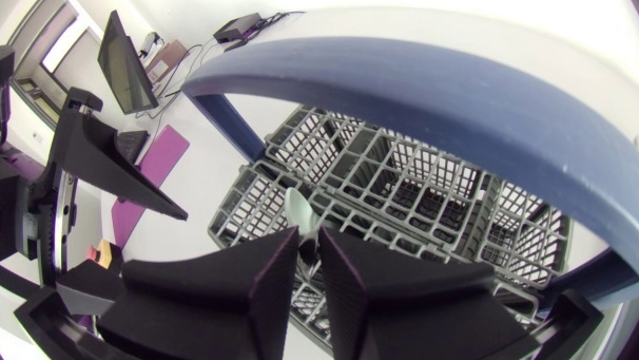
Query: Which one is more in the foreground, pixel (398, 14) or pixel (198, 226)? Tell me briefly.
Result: Pixel (398, 14) and pixel (198, 226) differ in depth, and the closer of them is pixel (198, 226).
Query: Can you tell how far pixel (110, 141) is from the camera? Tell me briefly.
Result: Looking through the camera, pixel (110, 141) is about 3.8 inches away.
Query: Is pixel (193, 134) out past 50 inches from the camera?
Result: no
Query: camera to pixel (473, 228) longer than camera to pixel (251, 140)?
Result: no
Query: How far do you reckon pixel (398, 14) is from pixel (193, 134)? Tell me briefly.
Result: The direct distance between pixel (398, 14) and pixel (193, 134) works out to 22.6 inches.
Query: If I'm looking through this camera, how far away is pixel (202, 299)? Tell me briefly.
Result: From the viewpoint of this photo, pixel (202, 299) is 1.4 inches away.
